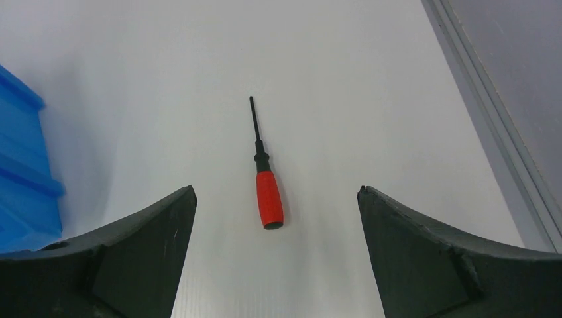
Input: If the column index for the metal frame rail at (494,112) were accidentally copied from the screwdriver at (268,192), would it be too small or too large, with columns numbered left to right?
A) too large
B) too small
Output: B)
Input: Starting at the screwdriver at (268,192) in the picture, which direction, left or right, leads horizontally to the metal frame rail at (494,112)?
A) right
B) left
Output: A)
